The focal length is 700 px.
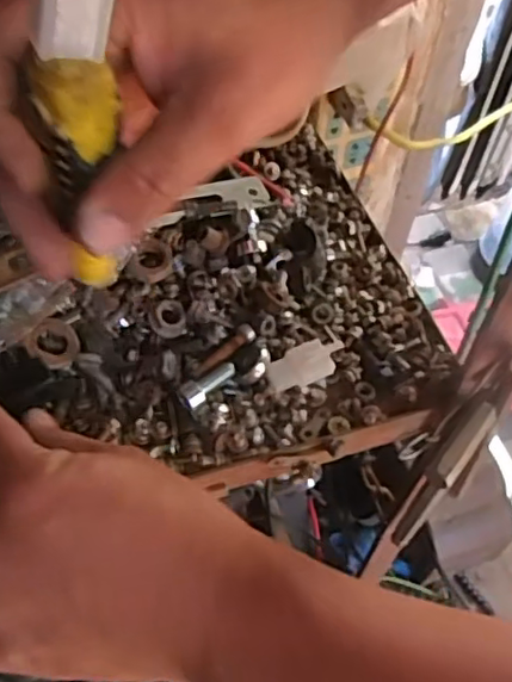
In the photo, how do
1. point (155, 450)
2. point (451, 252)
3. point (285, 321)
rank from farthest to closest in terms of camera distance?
point (451, 252) > point (285, 321) > point (155, 450)

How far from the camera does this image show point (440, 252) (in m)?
1.36

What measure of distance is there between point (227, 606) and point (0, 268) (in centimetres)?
18.6

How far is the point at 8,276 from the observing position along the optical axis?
12.24 inches

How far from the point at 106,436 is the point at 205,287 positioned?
8.7 centimetres

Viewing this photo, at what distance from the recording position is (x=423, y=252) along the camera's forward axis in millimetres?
1365

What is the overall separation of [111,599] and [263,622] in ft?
0.16

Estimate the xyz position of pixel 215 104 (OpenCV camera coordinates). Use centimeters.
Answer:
(-1.2, -6.7, 20.1)

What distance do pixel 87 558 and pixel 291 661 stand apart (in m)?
0.07

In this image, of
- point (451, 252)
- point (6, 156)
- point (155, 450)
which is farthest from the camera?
point (451, 252)

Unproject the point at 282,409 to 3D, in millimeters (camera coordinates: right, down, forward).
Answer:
(11, 32, 325)

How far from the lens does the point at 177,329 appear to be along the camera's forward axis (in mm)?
329

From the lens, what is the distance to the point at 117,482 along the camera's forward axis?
231mm

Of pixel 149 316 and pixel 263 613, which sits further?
pixel 149 316

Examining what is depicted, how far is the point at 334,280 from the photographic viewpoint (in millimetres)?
368

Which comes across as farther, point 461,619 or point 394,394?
point 394,394

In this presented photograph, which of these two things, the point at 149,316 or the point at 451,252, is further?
the point at 451,252

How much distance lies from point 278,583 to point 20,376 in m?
0.14

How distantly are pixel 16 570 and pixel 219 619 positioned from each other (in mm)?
68

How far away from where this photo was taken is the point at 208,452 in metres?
0.31

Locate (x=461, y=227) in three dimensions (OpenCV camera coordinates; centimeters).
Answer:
(39.2, -21.8, 140.1)

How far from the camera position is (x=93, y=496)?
0.739ft

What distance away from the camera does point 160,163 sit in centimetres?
20.4
